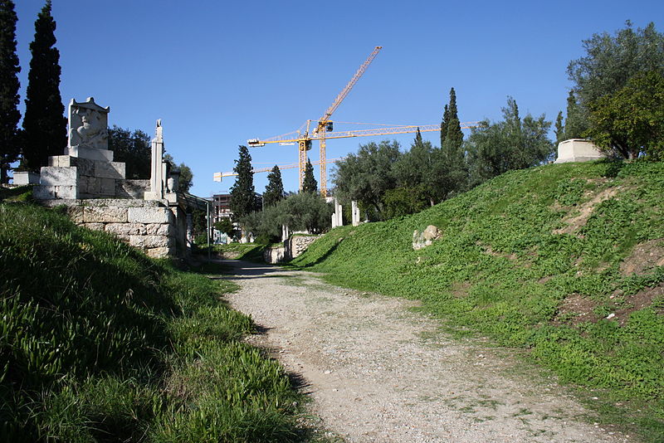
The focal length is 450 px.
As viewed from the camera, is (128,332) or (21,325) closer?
(21,325)

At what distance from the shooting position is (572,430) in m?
3.27

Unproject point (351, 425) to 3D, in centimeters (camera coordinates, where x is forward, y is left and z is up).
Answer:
(340, -15, -152)

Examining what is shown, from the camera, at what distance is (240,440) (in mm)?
2850

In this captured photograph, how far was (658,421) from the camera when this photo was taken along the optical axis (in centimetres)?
336

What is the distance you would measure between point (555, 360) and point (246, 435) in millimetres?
3490

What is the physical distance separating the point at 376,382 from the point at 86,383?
2.47 meters

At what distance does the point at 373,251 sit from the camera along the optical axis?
655 inches

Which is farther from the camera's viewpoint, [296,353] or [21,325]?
[296,353]

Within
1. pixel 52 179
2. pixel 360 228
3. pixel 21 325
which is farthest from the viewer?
pixel 360 228

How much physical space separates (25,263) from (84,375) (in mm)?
1806

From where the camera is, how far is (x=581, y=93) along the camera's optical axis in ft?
75.7

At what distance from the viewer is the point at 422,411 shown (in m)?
3.62

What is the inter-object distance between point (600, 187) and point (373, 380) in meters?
8.97

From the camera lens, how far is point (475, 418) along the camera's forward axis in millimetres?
3488

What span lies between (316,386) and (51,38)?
107 ft

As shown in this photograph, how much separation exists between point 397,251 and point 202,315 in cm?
914

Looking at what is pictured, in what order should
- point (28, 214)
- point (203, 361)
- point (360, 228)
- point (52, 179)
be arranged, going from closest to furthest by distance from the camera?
point (203, 361)
point (28, 214)
point (52, 179)
point (360, 228)

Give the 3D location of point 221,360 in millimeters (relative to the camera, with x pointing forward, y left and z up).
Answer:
(4207, 1025, -1287)

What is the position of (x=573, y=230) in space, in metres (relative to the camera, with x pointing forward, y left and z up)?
(9.23, -4.90, -0.18)

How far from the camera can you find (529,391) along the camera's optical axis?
13.4 ft

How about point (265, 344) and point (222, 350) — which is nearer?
point (222, 350)

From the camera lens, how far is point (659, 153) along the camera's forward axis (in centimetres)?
1137
